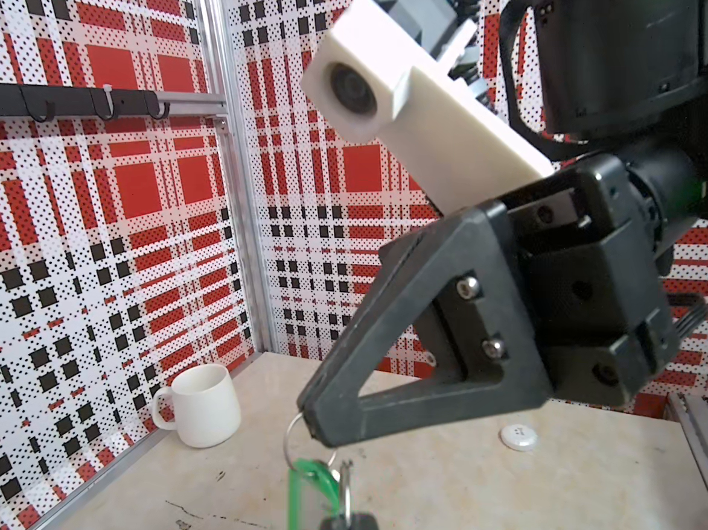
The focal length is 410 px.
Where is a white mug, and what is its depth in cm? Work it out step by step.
Location: (204, 398)
Edges: (182, 372), (207, 447)
Size in the image = √((207 − 182)² + (447 − 372)²) = 79 px
Real size ≈ 11.2 cm
Distance = focal length × real size / size in the image = 410 × 11.2 / 79 = 58.1 cm
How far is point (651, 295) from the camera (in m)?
0.12
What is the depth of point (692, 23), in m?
0.14
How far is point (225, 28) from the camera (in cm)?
69.8
